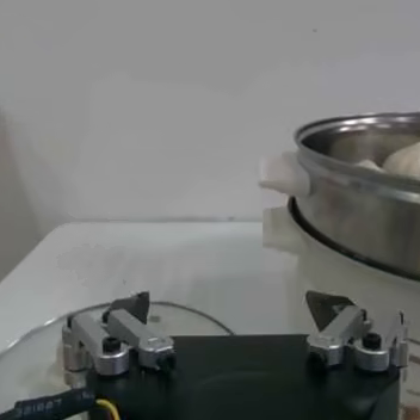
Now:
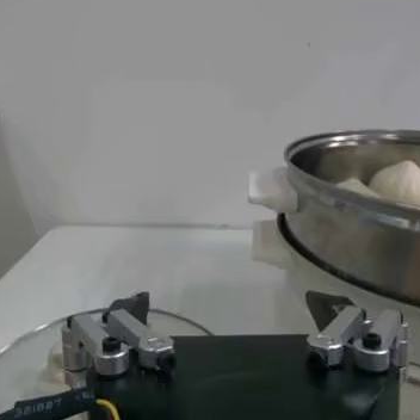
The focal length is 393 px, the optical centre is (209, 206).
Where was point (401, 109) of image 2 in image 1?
[410, 93]
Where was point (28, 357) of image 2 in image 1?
[36, 351]
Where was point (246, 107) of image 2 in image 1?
[251, 96]
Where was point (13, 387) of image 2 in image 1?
[23, 382]
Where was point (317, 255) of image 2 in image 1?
[332, 238]
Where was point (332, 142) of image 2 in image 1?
[342, 126]
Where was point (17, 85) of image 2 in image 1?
[19, 80]
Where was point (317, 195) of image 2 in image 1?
[331, 175]
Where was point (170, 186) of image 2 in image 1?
[175, 179]
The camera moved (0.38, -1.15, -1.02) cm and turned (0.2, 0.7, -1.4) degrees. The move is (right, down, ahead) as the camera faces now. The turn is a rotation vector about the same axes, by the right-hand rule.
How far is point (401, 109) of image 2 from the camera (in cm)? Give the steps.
Same point in image 1: (410, 93)
Lens distortion: small
Corrected for the turn = (410, 93) rotated by (-0.2, -0.7, 1.4) degrees = (406, 100)
Shift in y = 100 − 109 = -9 px, too small to triangulate
Depth ≈ 64.5 cm
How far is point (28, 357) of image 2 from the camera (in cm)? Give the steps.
Same point in image 1: (36, 351)
Lens distortion: small
Corrected for the turn = (36, 351) rotated by (-0.2, -0.7, 1.4) degrees = (26, 349)
Shift in y = 349 − 357 = -8 px, too small to triangulate
Depth ≈ 42.6 cm
